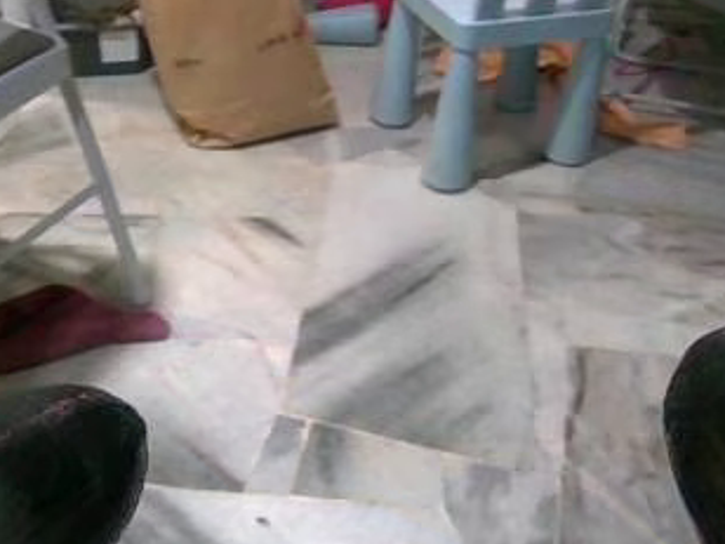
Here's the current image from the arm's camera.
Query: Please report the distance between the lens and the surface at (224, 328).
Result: about 1.27 m
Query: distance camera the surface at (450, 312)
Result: about 1.32 m
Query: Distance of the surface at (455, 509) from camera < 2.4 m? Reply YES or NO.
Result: YES
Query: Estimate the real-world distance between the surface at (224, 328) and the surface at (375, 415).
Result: about 0.25 m
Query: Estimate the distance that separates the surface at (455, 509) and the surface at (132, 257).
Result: about 0.55 m
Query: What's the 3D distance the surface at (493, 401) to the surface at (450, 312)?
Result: about 0.18 m
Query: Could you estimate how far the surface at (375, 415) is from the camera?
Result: about 1.15 m
